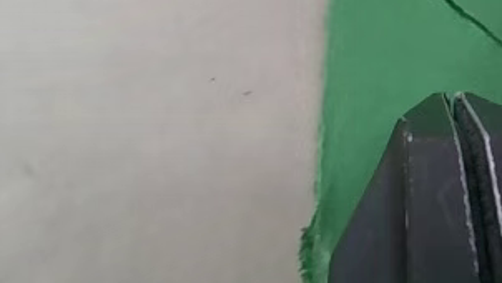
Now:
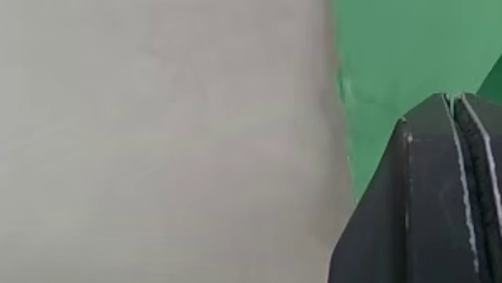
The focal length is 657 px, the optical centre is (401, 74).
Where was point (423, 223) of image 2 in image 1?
on the gripper
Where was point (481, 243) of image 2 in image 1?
on the gripper
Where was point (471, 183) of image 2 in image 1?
on the gripper
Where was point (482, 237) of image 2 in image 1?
on the gripper
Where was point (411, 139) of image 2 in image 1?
on the gripper
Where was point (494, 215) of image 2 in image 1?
on the gripper
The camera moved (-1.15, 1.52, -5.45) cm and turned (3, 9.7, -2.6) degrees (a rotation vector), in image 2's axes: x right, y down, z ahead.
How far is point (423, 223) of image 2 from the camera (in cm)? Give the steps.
Same point in image 1: it moves with the camera, so can't triangulate
Depth by eye ~ 6.3 cm
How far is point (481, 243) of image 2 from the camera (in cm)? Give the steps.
Same point in image 1: it moves with the camera, so can't triangulate
Depth by eye ~ 6.2 cm
